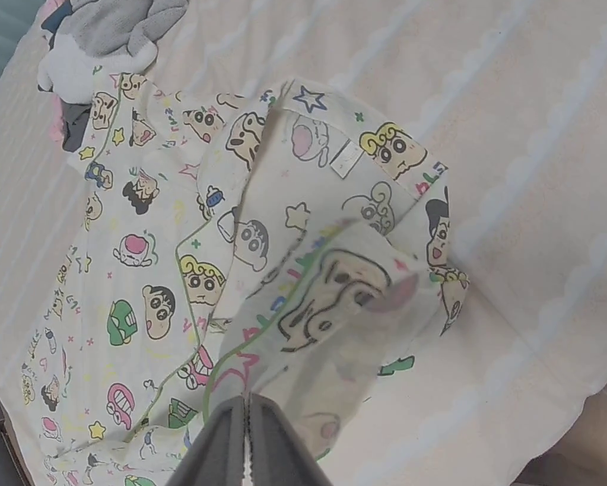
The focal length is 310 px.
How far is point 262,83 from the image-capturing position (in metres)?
0.27

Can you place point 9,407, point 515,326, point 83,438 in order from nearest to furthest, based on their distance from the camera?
point 515,326 < point 83,438 < point 9,407

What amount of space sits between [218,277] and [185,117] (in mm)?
161

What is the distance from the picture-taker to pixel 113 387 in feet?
0.91

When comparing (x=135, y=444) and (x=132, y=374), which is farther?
(x=132, y=374)

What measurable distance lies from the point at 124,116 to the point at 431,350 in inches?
15.40

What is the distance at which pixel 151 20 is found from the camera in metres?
0.31

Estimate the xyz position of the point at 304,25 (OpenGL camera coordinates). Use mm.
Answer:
(9, 214, -268)

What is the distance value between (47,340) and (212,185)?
0.36 m

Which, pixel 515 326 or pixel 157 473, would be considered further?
pixel 157 473

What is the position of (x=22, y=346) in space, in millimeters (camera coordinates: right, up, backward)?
(-463, -181, -366)

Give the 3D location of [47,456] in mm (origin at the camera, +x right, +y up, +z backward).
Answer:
(-380, -344, -311)

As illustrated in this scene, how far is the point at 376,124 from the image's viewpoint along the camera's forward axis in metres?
0.21

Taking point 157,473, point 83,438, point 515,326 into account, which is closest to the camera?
point 515,326

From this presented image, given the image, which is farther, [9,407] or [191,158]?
[9,407]

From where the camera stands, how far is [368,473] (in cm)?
19.5

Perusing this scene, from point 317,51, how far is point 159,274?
0.26 metres

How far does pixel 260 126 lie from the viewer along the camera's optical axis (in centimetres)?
22.9

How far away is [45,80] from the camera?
0.30 m

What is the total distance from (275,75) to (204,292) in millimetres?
210

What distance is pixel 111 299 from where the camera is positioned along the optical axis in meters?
0.29

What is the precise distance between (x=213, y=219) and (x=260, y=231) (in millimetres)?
44

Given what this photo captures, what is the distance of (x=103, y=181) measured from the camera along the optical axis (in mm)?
313
